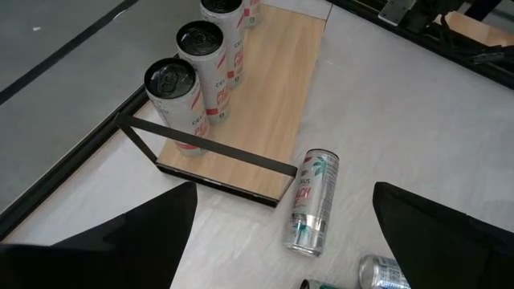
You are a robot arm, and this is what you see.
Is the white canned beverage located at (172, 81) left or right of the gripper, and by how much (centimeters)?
10.3 left
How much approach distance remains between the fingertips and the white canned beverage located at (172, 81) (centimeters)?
18.5
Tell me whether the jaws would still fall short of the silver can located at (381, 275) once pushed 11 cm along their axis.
yes
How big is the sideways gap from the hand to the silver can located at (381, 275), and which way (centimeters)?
15.4 right
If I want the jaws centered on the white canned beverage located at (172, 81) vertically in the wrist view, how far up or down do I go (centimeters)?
2.7 up
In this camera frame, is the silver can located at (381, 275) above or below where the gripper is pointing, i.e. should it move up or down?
down
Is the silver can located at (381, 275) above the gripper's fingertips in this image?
no
